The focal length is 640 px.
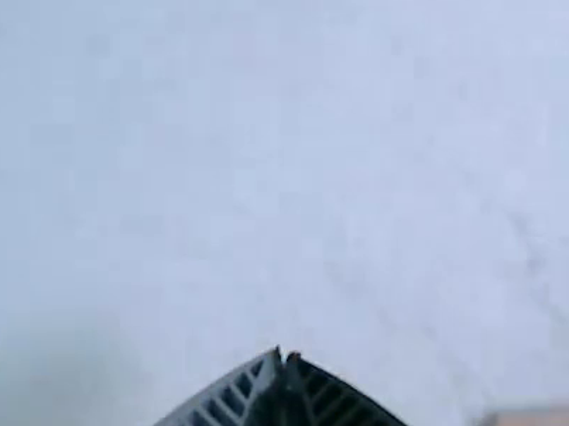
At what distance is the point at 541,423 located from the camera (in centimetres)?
19.4

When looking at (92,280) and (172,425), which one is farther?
(92,280)

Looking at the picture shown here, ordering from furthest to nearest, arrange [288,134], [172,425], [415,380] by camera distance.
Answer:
1. [288,134]
2. [415,380]
3. [172,425]

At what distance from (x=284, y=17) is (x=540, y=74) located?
0.335 ft

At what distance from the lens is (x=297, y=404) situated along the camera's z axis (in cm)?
11.5

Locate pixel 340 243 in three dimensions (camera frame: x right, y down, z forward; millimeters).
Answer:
(20, 10, 219)

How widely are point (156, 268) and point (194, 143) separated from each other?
4.9cm

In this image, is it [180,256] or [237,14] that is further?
[237,14]

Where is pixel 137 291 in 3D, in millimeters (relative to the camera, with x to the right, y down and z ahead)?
(-48, 26, 211)

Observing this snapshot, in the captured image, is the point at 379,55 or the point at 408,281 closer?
the point at 408,281

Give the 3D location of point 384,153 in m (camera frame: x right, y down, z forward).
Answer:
(0.037, -0.022, 0.234)

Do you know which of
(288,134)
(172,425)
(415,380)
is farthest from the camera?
(288,134)

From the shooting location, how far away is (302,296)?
8.30 inches

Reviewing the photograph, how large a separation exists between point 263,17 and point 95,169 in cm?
8.9

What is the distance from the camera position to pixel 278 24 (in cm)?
25.6

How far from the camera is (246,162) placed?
23.2 centimetres

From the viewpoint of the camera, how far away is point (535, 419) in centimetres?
19.5

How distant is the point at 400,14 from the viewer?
25.9 centimetres

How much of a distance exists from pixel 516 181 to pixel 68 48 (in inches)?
6.82

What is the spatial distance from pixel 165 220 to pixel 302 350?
65mm

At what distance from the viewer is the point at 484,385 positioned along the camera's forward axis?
20.0 cm

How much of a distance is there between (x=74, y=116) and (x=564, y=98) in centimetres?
18.3

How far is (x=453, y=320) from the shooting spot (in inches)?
8.21
